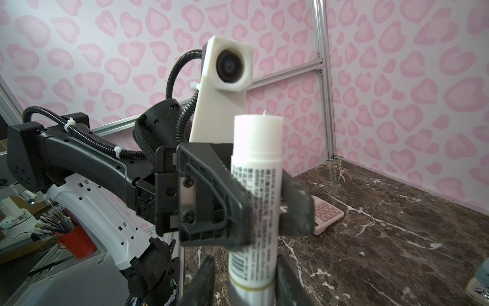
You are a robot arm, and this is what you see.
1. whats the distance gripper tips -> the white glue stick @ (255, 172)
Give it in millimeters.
47 mm
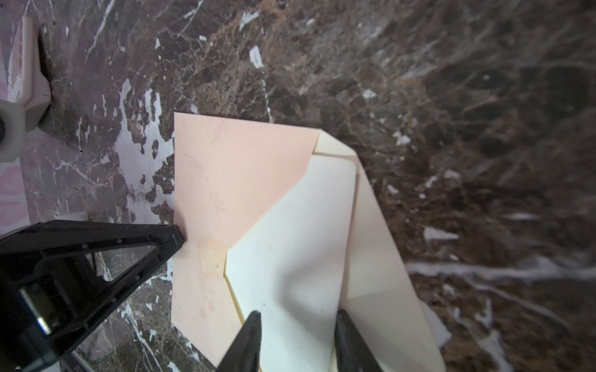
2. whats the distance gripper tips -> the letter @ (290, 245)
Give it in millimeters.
25 mm
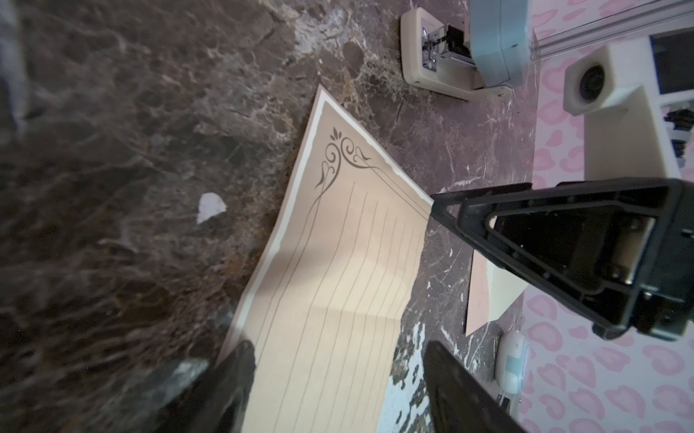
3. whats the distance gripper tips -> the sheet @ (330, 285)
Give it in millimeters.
34 mm
